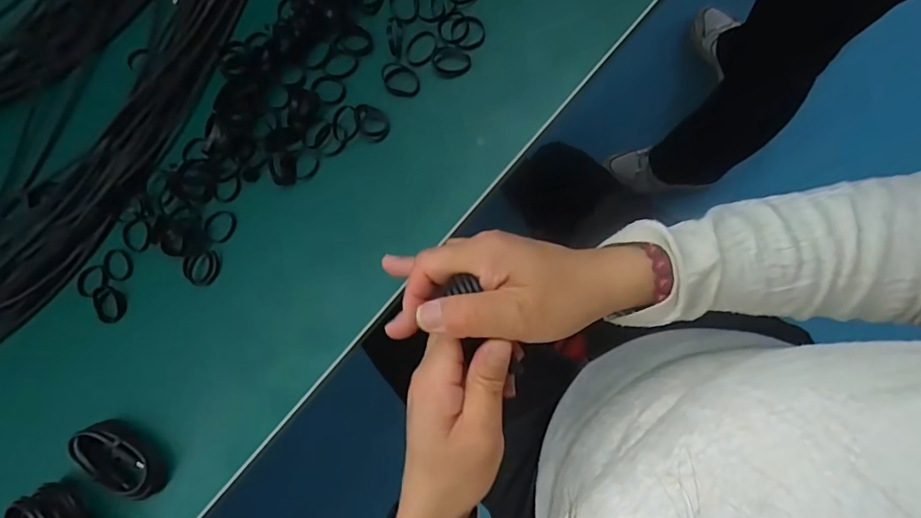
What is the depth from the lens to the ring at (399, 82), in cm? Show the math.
Edge pixels: (382, 80), (419, 80)
Physical size across the view ≈ 2.9 cm
Apparent size = 419 − 382 = 37 px
Focal length ≈ 470 px
Depth = focal length × physical size ÷ apparent size = 470 × 2.9 ÷ 37 = 36.8 cm
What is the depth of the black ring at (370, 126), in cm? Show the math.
Edge pixels: (371, 106), (372, 142)
Physical size across the view ≈ 2.9 cm
Apparent size = √((372 − 371)² + (142 − 106)²) = 36 px
Depth = focal length × physical size ÷ apparent size = 470 × 2.9 ÷ 36 = 37.9 cm
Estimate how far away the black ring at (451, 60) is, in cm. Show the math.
Edge pixels: (431, 62), (471, 62)
Physical size across the view ≈ 3.1 cm
Apparent size = 471 − 431 = 40 px
Depth = focal length × physical size ÷ apparent size = 470 × 3.1 ÷ 40 = 36.4 cm
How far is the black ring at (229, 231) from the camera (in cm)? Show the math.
Edge pixels: (204, 225), (236, 225)
Physical size across the view ≈ 2.7 cm
Apparent size = 236 − 204 = 32 px
Depth = focal length × physical size ÷ apparent size = 470 × 2.7 ÷ 32 = 39.7 cm
